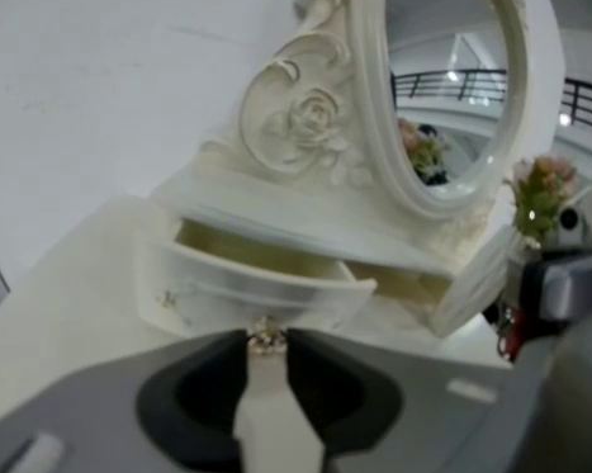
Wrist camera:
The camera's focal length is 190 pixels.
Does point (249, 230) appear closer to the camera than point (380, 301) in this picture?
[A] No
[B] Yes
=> [B] Yes
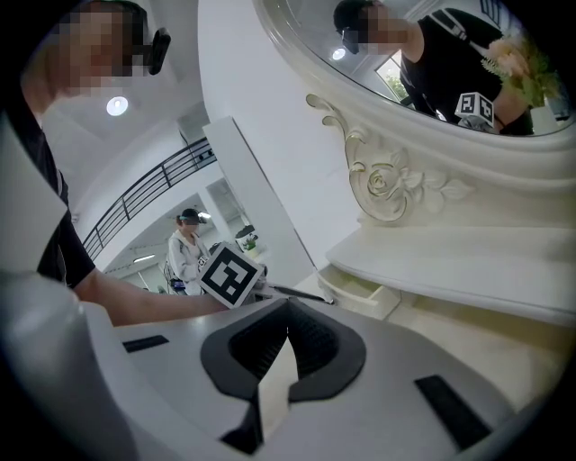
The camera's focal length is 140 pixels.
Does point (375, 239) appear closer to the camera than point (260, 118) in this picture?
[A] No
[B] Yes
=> [B] Yes
